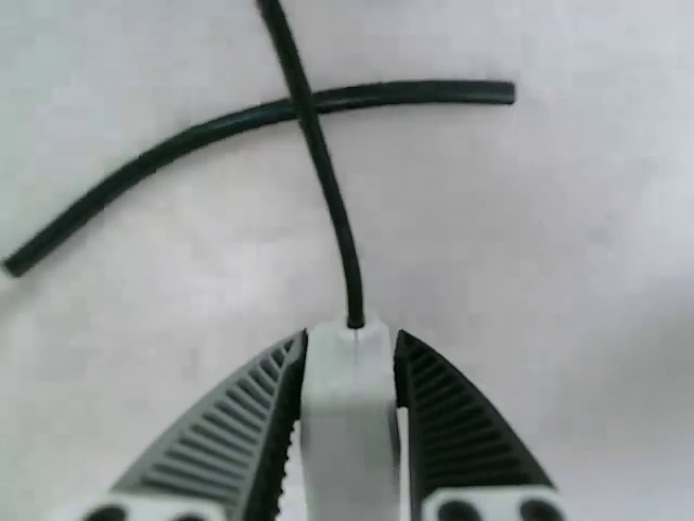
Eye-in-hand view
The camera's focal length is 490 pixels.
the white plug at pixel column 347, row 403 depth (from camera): 0.10 m.
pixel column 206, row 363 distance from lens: 0.15 m.
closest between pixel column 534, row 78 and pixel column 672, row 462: Pixel column 534, row 78.
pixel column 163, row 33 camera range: 0.11 m.
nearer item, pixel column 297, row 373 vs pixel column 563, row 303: Pixel column 297, row 373.
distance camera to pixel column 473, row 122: 0.12 m.
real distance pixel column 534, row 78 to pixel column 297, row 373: 0.09 m.
